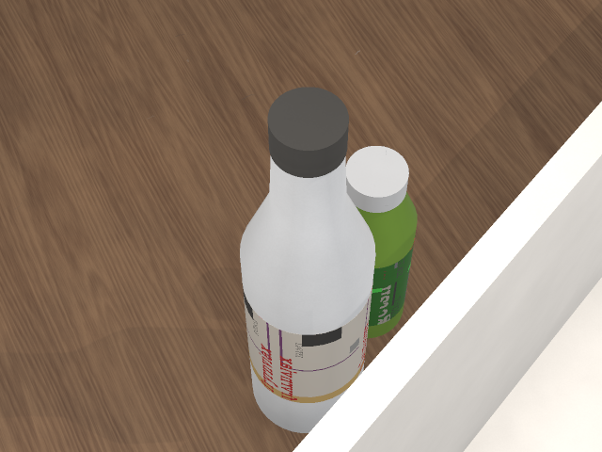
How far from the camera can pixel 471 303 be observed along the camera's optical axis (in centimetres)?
36.8

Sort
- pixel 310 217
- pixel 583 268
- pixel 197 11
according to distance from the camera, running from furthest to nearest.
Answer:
1. pixel 197 11
2. pixel 583 268
3. pixel 310 217

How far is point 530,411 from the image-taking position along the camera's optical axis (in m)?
0.579

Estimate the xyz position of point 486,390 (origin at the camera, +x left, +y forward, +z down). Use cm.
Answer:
(-8.8, 50.8, 7.7)

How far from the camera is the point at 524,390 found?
58.6 cm

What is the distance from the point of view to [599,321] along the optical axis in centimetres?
60.8

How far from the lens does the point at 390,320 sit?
0.598 metres

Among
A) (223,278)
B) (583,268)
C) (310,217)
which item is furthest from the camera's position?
(223,278)

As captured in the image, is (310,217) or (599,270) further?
(599,270)

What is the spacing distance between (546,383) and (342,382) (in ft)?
0.409

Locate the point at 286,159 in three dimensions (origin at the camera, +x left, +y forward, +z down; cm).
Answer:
(0.5, 39.8, -2.4)

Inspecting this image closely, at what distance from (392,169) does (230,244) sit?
160 millimetres

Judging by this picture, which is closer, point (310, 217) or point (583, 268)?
point (310, 217)

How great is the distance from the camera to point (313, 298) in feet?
1.496

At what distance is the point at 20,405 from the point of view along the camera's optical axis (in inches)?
23.03

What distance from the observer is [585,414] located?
57.8 cm

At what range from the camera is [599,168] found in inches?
16.33

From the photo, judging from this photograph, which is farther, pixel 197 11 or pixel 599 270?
pixel 197 11

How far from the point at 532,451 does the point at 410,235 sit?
136mm

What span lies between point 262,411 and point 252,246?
15.1cm

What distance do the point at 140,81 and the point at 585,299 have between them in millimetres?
315

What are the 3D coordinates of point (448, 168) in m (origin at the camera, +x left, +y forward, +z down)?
(-0.091, 0.670, -0.036)

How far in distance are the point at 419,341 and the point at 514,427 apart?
9.31 inches
